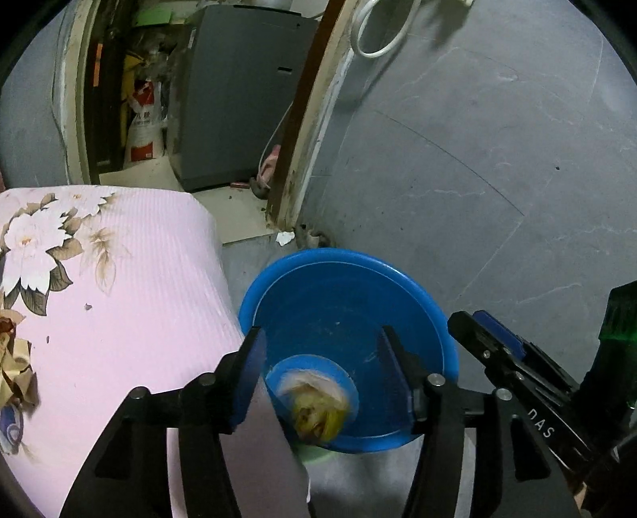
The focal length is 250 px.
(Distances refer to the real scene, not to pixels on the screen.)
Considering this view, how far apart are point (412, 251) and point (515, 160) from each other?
38.7cm

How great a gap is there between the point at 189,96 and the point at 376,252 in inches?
34.81

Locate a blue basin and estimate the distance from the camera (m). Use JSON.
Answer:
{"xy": [338, 257], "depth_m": 0.352}

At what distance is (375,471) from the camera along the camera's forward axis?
0.46 meters

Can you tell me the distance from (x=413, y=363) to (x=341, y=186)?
0.81 meters

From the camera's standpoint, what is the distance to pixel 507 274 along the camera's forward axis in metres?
0.45

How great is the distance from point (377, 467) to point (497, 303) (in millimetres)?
536

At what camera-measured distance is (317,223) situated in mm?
1001

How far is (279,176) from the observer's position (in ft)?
2.94

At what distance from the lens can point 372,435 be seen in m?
0.19

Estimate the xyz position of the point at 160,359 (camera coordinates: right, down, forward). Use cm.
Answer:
(-9.7, 6.1, 11.9)

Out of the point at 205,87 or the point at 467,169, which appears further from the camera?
the point at 205,87

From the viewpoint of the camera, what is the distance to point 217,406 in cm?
6.4

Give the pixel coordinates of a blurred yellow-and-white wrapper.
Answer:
(314,407)

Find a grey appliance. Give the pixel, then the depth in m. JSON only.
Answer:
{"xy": [237, 90], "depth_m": 0.764}

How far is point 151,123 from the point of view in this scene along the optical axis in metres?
0.99

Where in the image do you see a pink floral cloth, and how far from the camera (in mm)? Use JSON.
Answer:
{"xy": [117, 287], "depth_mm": 132}

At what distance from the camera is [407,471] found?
47.3 centimetres

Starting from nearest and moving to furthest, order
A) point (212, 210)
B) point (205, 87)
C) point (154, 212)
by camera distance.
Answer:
point (154, 212) → point (205, 87) → point (212, 210)

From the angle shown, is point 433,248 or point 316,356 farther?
point 433,248

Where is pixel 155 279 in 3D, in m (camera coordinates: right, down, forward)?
(-0.120, 0.014, 0.153)
